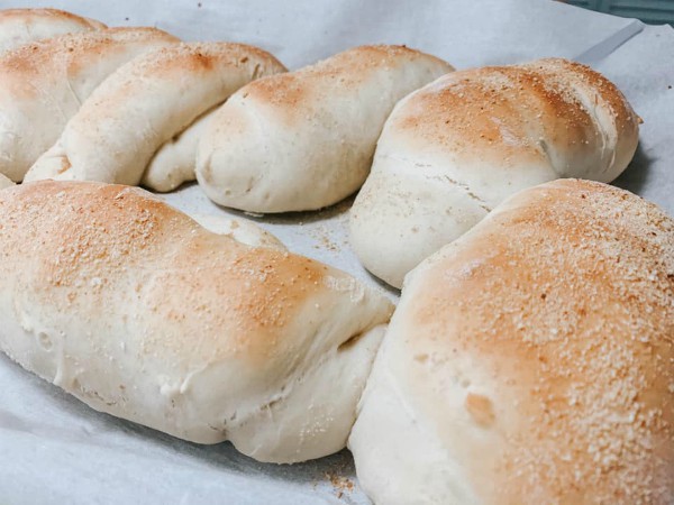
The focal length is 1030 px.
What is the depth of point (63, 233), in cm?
31.4
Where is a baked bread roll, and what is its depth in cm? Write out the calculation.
Position in the image: (483, 154)
Edge pixels: (351, 223), (613, 86)
Apparent size = √((613 − 351)² + (223 − 86)²) = 296 px
Actual size ≈ 10.5 cm
Distance = focal length × actual size ÷ apparent size = 1030 × 10.5 ÷ 296 = 36.5 cm
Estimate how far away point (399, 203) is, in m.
0.362
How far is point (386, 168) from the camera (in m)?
0.372
